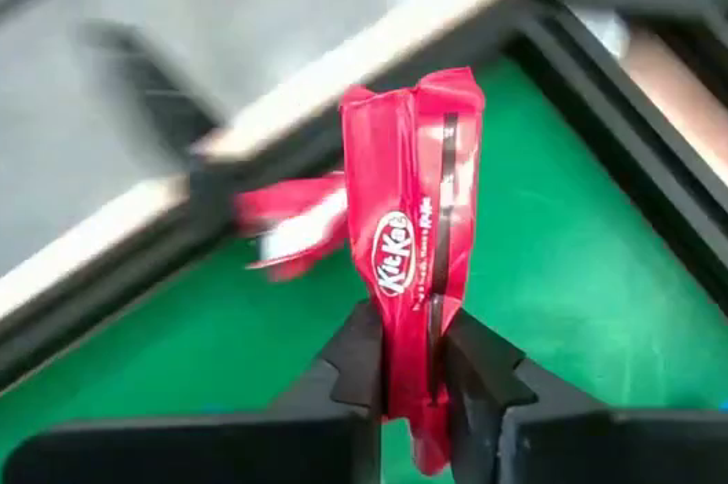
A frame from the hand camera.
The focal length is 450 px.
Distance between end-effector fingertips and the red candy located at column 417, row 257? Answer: About 3.1 centimetres.
